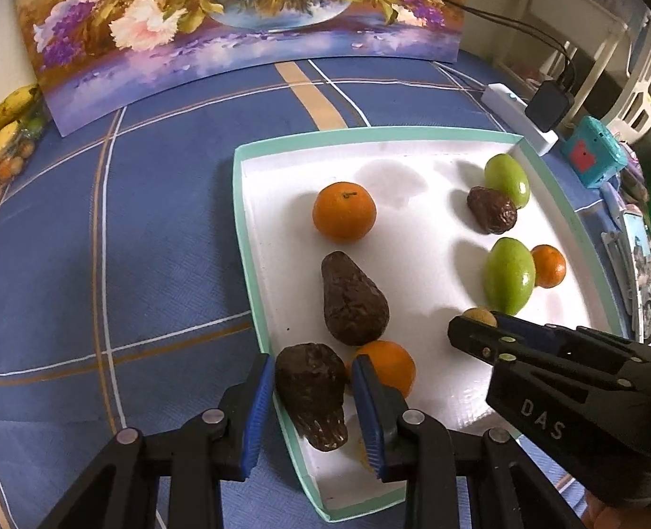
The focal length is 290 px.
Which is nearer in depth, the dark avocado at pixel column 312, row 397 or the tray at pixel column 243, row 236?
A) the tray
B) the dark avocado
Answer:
B
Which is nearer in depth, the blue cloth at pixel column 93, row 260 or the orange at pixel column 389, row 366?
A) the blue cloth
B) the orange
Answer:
B
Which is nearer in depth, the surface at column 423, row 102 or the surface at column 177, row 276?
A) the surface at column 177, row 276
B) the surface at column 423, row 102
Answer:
A
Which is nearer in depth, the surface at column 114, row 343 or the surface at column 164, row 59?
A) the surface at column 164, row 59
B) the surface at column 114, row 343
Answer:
B
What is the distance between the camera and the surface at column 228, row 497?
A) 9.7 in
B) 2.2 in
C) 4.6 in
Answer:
C
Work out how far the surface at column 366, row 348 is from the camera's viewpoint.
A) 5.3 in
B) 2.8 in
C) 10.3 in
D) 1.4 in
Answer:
A
